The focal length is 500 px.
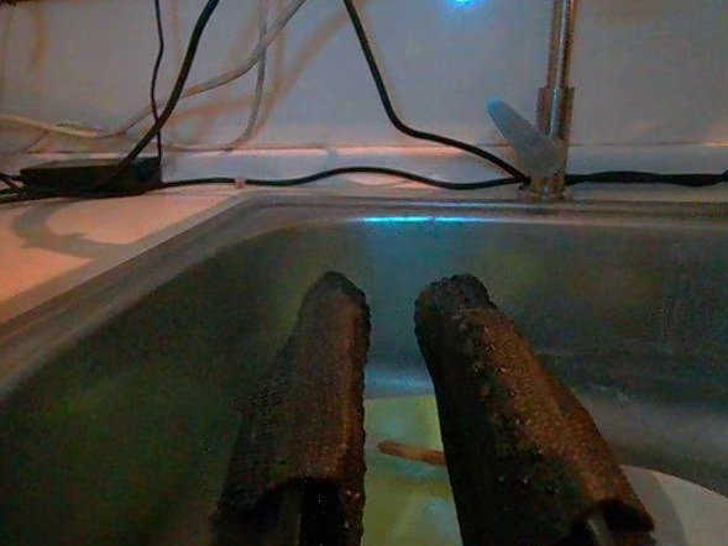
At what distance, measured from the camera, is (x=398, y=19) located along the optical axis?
0.427m

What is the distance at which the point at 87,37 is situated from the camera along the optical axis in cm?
50.2

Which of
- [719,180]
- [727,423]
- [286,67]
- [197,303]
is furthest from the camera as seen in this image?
[286,67]

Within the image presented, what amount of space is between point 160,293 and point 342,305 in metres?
0.231

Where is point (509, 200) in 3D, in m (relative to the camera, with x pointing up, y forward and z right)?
(0.058, 0.399, 0.116)

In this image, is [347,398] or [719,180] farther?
[719,180]

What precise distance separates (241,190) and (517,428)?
462 mm

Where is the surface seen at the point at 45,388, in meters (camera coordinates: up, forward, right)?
(-0.049, 0.207, -0.136)

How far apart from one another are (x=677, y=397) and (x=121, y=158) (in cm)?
55.8

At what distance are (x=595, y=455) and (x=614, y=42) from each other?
43.6cm

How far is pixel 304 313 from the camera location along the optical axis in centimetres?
8.8

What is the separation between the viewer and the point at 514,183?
43.7 cm

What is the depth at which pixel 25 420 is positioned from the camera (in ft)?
0.634

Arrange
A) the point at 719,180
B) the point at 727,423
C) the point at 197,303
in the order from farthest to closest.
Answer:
the point at 719,180, the point at 727,423, the point at 197,303

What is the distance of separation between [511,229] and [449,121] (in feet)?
0.414

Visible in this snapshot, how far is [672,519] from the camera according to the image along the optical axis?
0.901 ft

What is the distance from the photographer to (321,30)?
1.477ft

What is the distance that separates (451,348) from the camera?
0.079 m

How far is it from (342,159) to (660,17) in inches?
11.15

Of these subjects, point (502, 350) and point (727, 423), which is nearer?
point (502, 350)

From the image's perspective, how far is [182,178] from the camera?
0.519 metres

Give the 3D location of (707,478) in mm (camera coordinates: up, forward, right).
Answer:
(-140, 342, 234)

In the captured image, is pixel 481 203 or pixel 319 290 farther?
pixel 481 203
